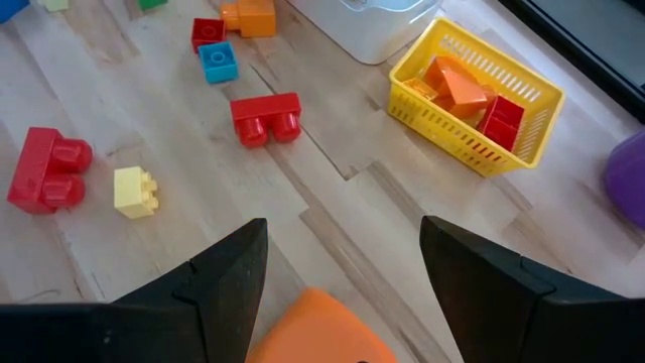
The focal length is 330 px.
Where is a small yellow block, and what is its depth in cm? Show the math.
Pixel: (135, 185)
Edge pixels: (136, 166), (136, 218)
Apparent size = 218 - 166 = 52 px
Physical size ≈ 4.2 cm
Depth = focal length * physical size / apparent size = 330 * 4.2 / 52 = 26.7 cm
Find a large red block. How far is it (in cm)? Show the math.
Pixel: (47, 186)
Edge pixels: (39, 213), (64, 138)
Apparent size = sqrt((64 - 39)^2 + (213 - 138)^2) = 79 px
Physical size ≈ 6.2 cm
Depth = focal length * physical size / apparent size = 330 * 6.2 / 79 = 25.9 cm
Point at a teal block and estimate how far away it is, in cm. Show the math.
Pixel: (218, 61)
Edge pixels: (214, 44), (223, 81)
Apparent size = sqrt((223 - 214)^2 + (81 - 44)^2) = 38 px
Physical size ≈ 3.9 cm
Depth = focal length * physical size / apparent size = 330 * 3.9 / 38 = 33.9 cm
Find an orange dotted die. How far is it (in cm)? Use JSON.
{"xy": [318, 334], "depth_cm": 18.6}
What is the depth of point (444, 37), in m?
0.35
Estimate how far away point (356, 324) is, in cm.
19.1
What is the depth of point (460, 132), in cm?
30.1
